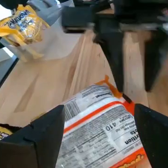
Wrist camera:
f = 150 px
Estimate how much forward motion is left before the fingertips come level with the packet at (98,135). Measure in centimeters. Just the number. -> 3.7
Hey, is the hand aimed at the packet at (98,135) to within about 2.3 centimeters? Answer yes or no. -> No.
